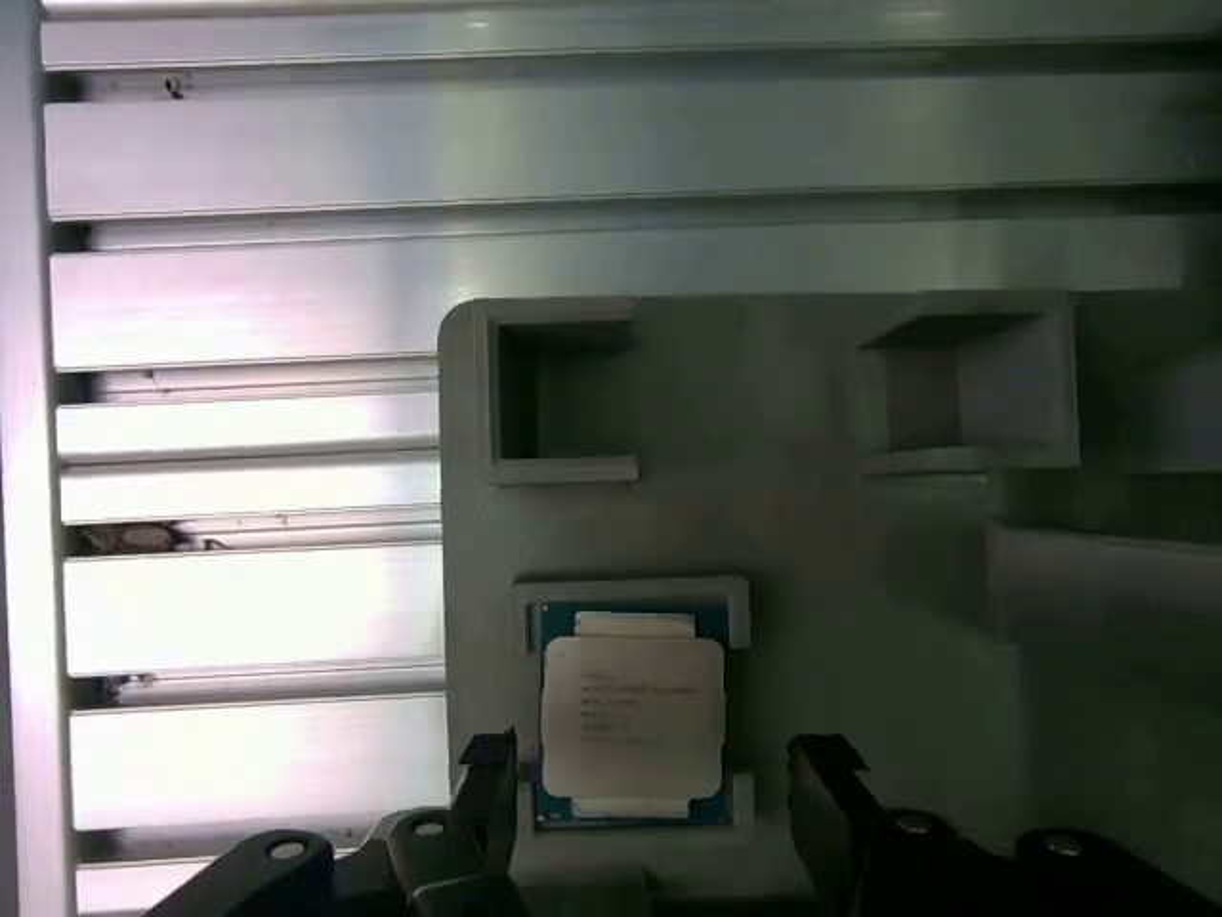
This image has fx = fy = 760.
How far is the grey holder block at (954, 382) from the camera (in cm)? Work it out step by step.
True span: about 5.1 cm
Edges: (856, 387), (1075, 378)
Apparent span = sqrt((1075 - 856)^2 + (387 - 378)^2) = 219 px
Distance = focal length * true span / apparent span = 760 * 5.1 / 219 = 17.7 cm
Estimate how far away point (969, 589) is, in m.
0.196
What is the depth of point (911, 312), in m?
0.165
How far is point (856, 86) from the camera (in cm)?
20.2
